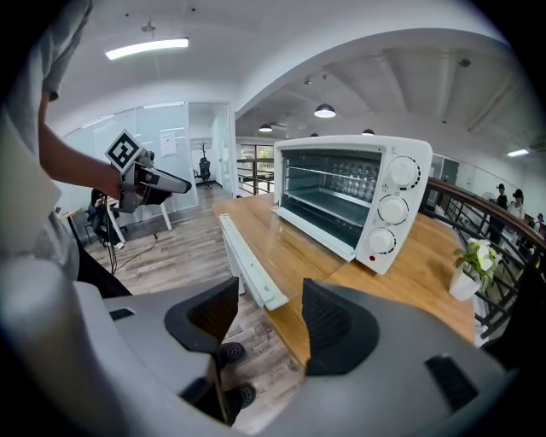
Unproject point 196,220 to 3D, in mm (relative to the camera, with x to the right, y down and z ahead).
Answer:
(-1416, 91, 2156)

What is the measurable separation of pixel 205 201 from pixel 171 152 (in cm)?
143.0

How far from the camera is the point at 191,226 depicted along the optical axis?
1951 mm

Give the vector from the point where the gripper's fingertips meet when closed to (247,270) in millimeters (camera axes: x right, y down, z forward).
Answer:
(-37, 40, 101)

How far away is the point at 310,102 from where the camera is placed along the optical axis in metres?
3.54

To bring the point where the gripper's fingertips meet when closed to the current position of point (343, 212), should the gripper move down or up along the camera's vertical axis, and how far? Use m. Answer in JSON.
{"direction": "up", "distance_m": 0.064}

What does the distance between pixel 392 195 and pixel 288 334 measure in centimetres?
27.4

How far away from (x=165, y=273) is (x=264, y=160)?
2179mm

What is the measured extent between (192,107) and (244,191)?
102.05 inches

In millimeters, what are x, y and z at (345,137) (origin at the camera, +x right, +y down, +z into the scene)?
(144, -156, 214)

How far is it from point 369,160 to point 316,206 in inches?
7.53

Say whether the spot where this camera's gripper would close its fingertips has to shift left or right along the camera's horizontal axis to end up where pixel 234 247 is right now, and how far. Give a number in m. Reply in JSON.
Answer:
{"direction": "left", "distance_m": 0.079}

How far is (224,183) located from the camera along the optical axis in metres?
3.77

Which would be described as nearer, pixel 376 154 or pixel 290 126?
pixel 376 154

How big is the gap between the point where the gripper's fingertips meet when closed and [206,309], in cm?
5.9

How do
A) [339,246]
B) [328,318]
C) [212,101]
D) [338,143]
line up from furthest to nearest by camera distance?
[212,101] → [339,246] → [338,143] → [328,318]

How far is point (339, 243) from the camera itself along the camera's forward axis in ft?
0.96

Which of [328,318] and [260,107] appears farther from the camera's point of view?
[260,107]

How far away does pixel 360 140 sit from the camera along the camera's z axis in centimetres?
19.0

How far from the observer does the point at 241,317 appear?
2.561 feet

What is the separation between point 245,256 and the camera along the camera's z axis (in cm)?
23.8

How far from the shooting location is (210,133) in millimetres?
3724

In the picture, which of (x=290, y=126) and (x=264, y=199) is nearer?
(x=264, y=199)

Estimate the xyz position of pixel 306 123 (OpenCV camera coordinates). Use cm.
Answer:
(153.9, -428.5, 509.1)

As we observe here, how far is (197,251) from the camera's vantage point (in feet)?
4.67

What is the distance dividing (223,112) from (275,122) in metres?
2.79

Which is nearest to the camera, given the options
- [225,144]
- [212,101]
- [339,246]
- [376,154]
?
[376,154]
